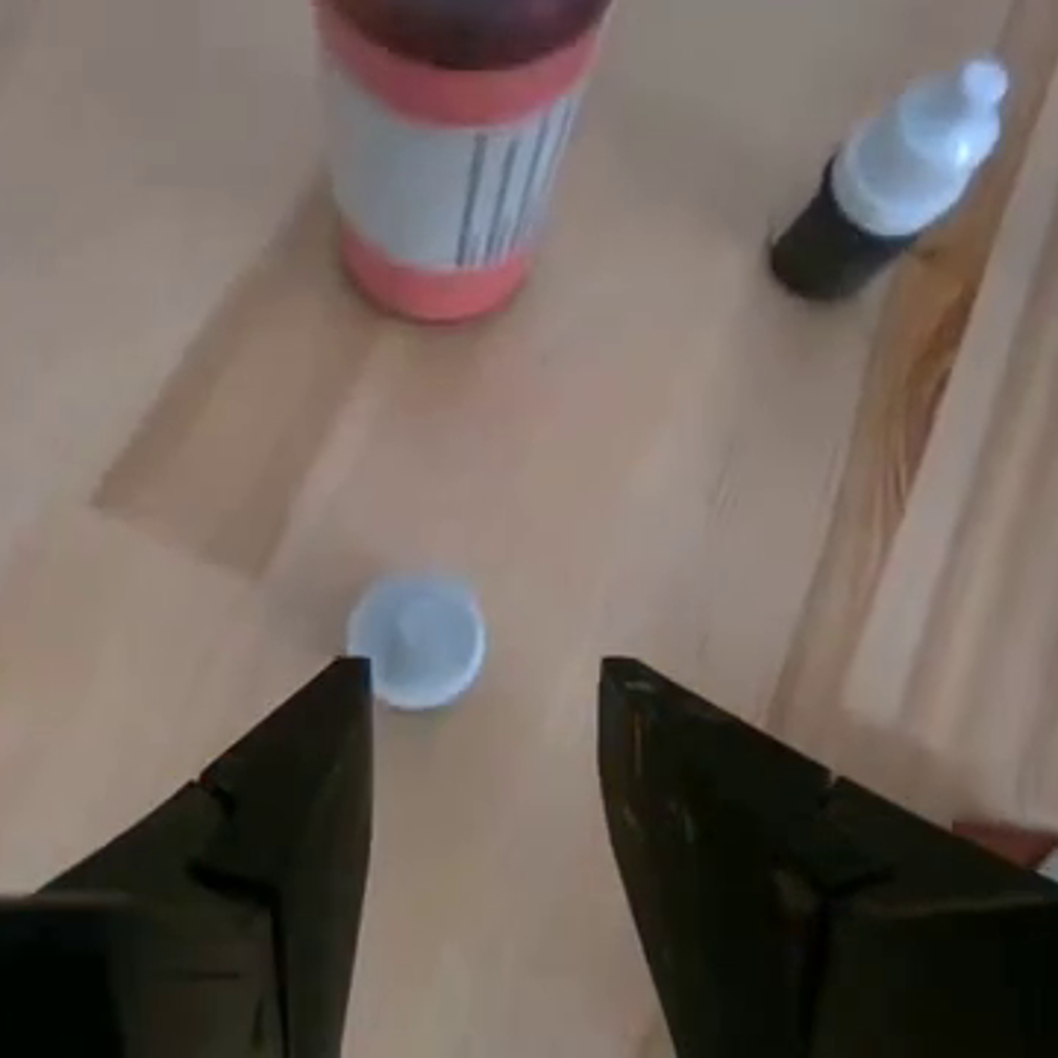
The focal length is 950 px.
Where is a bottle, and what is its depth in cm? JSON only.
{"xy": [900, 171], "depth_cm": 13.2}
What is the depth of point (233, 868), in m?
0.061
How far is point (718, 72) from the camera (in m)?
0.174
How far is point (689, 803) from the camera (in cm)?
7.7
